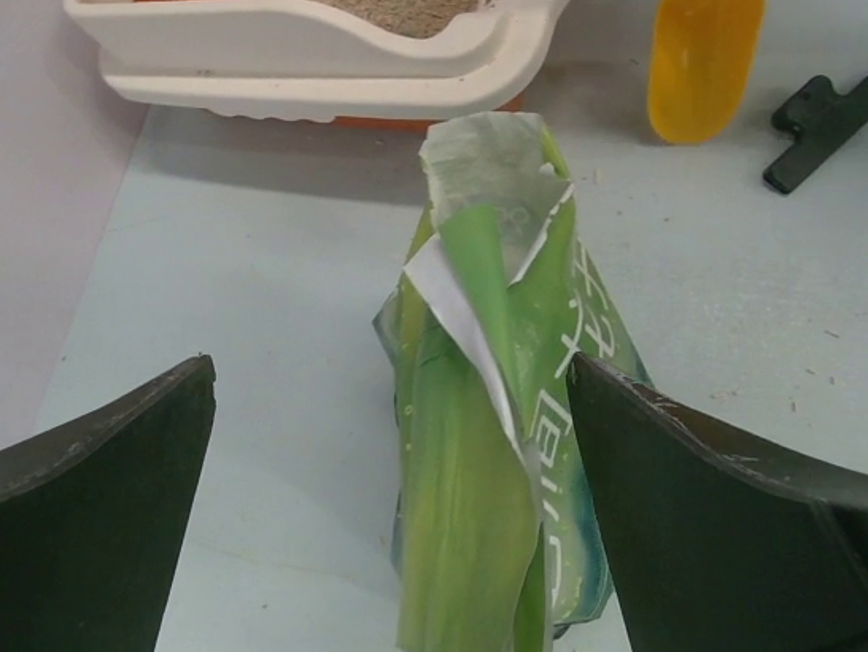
To blur out the yellow-orange scoop near (714, 3) for privacy, which half of the image can stay sharp, right or left? -> Left
Which half of the frame is the worse place to drop a tool that must not touch the yellow-orange scoop near (714, 3), right or left? -> Right
